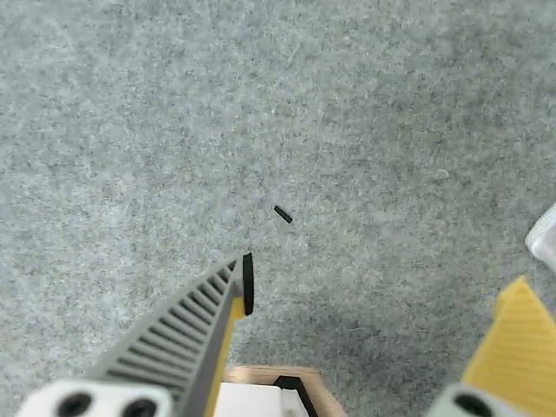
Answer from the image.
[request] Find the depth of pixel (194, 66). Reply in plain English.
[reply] Roughly 0.209 m from the viewpoint.
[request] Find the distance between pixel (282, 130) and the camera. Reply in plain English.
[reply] The camera is 0.216 m from pixel (282, 130).
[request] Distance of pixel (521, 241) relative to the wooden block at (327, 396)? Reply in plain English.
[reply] Around 0.153 m, point to point.
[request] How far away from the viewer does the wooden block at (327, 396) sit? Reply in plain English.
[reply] Somewhere near 0.253 m.
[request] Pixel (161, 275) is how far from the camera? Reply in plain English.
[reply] 0.231 m or so.
